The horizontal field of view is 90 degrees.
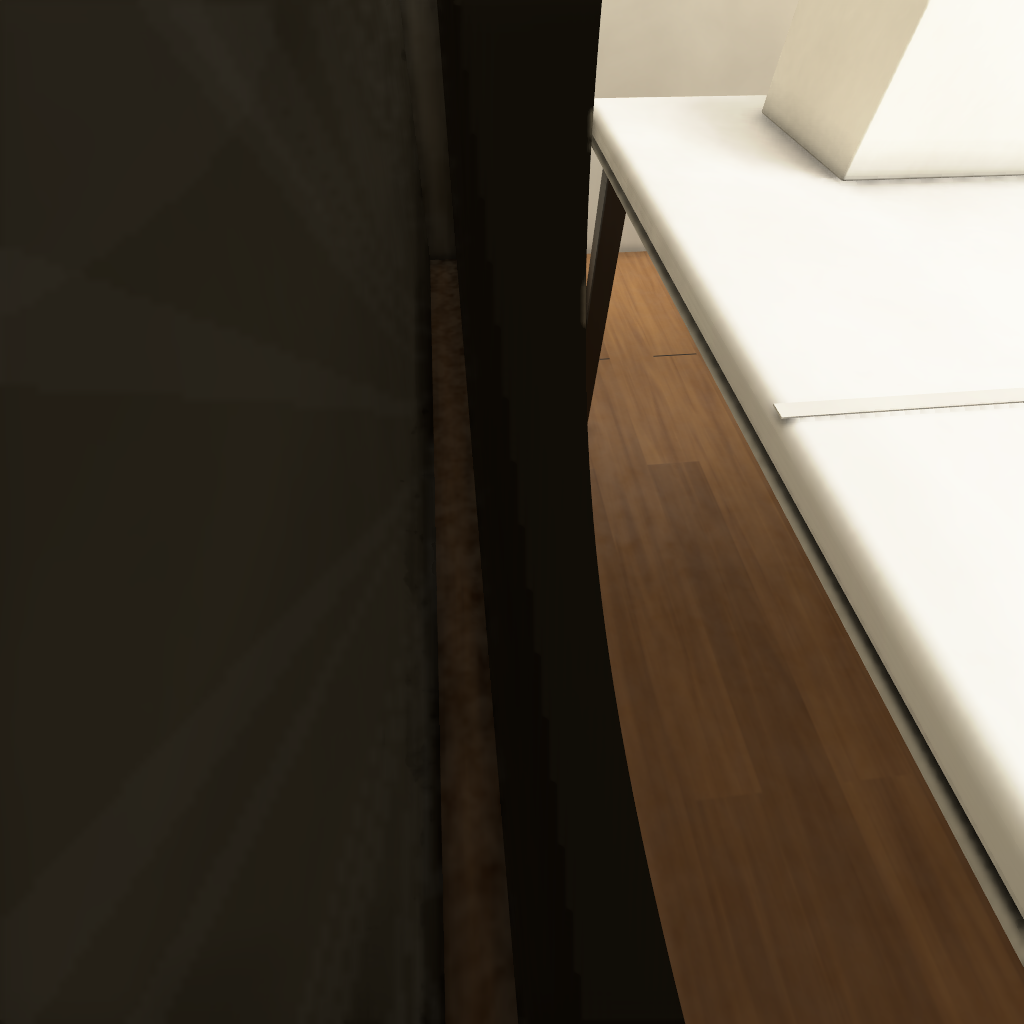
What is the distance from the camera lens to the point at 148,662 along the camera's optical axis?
0.143 m

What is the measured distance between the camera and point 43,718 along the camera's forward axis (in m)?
0.108

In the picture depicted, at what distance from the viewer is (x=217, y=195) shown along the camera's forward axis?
208mm

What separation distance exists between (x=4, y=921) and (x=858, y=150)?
89.6cm

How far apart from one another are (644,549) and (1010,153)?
0.818 m

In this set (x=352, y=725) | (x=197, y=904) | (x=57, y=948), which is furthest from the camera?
(x=352, y=725)

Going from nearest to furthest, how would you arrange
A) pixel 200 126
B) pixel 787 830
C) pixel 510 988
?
pixel 200 126
pixel 510 988
pixel 787 830

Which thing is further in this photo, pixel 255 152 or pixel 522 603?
pixel 255 152

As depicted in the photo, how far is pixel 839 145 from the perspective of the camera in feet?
2.095

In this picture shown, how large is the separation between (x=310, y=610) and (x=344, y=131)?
464mm

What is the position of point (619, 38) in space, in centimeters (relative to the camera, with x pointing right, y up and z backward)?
(31.2, 137.3, -146.3)

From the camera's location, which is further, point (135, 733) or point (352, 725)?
point (352, 725)

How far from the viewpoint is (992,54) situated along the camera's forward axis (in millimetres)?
550

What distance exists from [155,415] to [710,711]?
1.014 metres

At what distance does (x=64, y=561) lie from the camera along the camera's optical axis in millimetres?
117

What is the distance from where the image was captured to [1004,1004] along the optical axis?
717 millimetres

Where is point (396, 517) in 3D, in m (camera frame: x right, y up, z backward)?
(-0.140, -0.007, -0.613)

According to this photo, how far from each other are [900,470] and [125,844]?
44.6 centimetres

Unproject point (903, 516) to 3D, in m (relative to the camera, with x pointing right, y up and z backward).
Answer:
(0.254, -0.003, -0.328)

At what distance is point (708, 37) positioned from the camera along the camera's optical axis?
148.2 cm

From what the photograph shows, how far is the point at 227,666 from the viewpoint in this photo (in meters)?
0.187

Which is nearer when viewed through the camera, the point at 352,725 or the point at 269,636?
the point at 269,636

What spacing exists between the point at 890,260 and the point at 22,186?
67.6 centimetres
